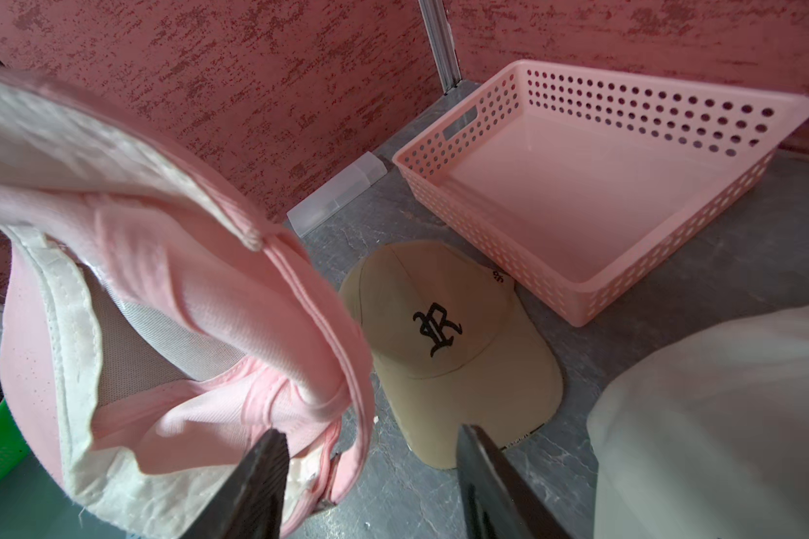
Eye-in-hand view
fingertips to the tan cap seen at column 442, row 338 under 9.8 centimeters?
No
